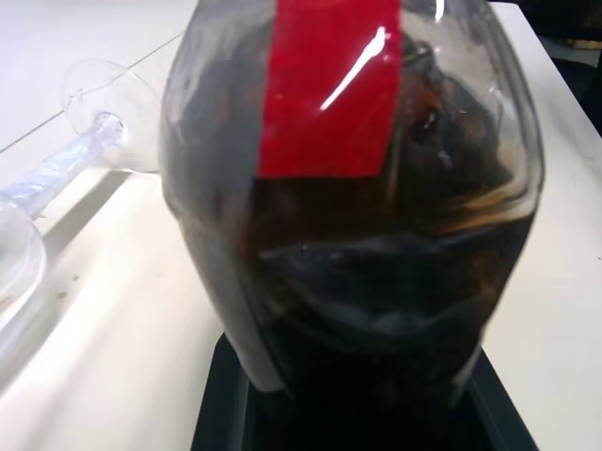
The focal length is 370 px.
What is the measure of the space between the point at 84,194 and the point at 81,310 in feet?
0.28

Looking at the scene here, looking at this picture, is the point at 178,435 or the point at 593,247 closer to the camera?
the point at 178,435

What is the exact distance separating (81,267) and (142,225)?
35mm

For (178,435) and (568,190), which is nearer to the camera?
(178,435)

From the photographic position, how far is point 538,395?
4.94 inches

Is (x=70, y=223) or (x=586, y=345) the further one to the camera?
(x=70, y=223)

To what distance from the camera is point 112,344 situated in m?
0.14

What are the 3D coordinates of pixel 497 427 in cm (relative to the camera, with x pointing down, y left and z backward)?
(3.0, -3.0, -5.5)

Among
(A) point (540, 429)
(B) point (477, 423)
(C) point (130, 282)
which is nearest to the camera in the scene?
(B) point (477, 423)

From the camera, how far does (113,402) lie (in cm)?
12.9

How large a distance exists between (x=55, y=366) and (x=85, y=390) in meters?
0.02

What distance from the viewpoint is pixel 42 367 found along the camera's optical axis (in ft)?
0.45

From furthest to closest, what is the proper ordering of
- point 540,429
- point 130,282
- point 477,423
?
point 130,282, point 540,429, point 477,423

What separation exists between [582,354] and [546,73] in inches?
11.20

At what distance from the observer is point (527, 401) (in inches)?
4.90

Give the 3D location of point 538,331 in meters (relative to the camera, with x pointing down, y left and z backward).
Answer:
(0.040, -0.092, -0.142)

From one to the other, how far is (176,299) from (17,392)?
0.205ft

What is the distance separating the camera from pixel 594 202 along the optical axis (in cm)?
19.5

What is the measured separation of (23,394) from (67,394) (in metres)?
0.02

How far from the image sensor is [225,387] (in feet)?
0.20

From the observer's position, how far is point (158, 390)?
0.432 ft

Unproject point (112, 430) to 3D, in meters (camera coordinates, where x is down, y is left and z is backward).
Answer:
(0.068, 0.063, -0.122)

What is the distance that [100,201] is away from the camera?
8.19 inches
